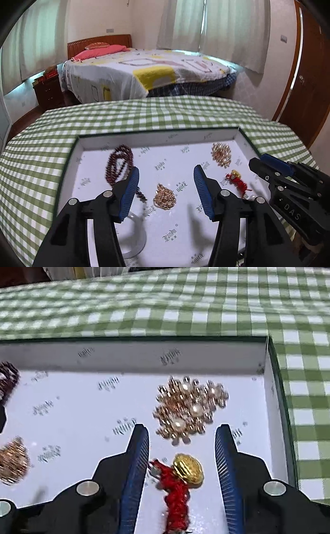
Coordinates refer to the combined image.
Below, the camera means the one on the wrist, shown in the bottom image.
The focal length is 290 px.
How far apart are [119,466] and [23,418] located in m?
0.17

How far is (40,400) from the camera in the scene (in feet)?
0.78

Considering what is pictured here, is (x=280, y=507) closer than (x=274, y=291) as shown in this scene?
Yes

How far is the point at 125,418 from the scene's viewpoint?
0.21m

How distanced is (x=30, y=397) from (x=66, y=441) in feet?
0.22

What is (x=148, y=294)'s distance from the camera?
1.222ft

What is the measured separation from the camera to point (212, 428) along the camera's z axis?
0.20 metres

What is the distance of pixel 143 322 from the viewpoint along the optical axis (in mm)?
286

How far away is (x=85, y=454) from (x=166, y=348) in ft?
0.33

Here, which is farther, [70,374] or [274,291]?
[274,291]

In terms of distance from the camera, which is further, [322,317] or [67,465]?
[322,317]

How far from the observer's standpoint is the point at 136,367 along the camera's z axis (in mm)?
243

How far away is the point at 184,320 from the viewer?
281mm

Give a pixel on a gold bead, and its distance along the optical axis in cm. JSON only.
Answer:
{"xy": [189, 470], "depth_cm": 17.2}

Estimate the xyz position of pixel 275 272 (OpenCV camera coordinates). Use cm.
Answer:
(16.1, -18.3, 37.4)

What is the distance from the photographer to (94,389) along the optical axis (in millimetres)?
239

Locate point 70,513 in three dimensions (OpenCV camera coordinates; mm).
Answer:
(-25, 31, 72)

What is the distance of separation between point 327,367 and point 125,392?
17.2cm
